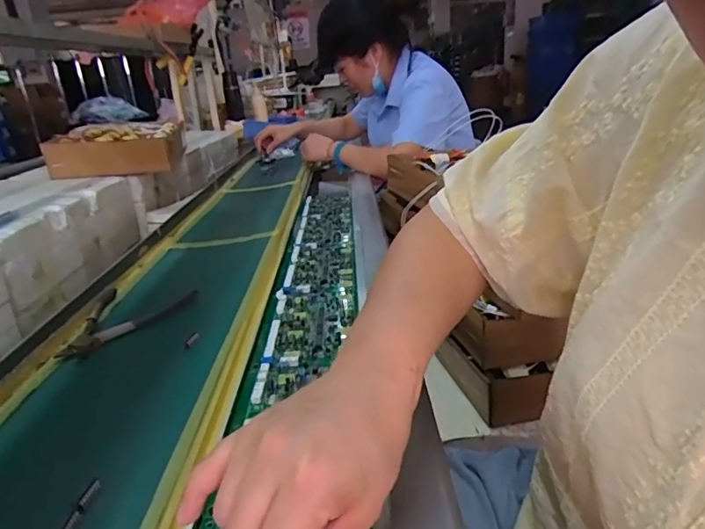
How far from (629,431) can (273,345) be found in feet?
1.01

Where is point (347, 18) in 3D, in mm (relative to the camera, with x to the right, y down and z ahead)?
(-12, -598, 1228)

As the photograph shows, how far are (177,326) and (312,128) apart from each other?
43.23 inches

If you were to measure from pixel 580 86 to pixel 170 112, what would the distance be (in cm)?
199.4

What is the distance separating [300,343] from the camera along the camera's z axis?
47.0 centimetres

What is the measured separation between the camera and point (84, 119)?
2535mm

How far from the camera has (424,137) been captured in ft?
3.73

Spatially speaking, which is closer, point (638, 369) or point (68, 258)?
point (638, 369)

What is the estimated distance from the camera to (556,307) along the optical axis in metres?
0.37

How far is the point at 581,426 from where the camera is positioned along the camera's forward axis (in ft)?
0.87

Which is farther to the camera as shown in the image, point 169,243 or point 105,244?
point 105,244

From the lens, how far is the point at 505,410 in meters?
0.65

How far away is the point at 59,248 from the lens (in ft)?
2.50

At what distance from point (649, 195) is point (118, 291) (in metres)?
0.56

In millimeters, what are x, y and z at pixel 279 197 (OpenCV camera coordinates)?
(-153, -140, 1052)

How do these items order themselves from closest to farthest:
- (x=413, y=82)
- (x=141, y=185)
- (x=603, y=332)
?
(x=603, y=332)
(x=141, y=185)
(x=413, y=82)

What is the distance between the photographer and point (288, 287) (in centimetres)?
58.4

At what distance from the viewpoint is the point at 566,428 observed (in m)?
0.29

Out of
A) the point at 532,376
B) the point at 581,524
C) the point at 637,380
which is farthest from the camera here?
the point at 532,376

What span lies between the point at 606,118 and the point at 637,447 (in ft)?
0.56

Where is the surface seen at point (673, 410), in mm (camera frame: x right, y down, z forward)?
(135, 61, 212)

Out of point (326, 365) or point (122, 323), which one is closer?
point (326, 365)

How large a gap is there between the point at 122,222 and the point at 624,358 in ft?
3.02
